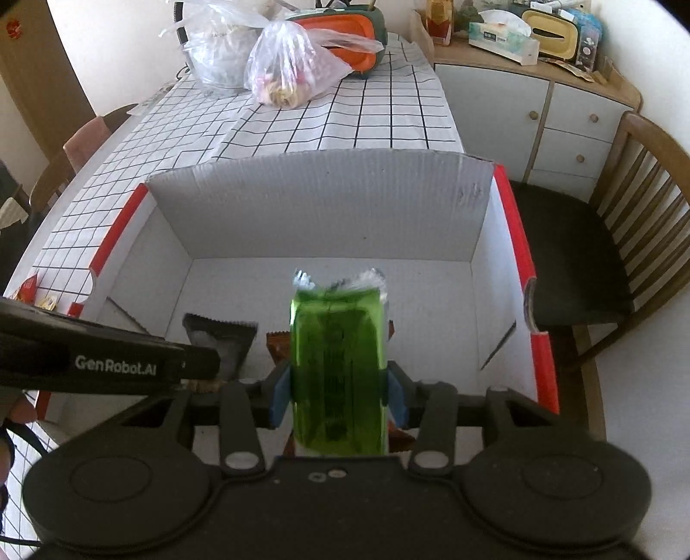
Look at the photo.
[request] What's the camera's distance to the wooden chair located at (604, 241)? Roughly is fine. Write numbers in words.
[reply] twenty-five inches
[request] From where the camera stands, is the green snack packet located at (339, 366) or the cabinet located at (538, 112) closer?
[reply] the green snack packet
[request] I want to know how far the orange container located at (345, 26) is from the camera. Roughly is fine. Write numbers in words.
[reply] sixteen inches
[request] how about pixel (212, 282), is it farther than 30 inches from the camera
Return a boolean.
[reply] false
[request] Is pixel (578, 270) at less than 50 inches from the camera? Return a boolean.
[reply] true
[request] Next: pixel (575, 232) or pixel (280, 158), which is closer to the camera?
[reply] pixel (280, 158)
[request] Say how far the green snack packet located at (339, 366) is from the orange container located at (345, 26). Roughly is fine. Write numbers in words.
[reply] twenty-two inches
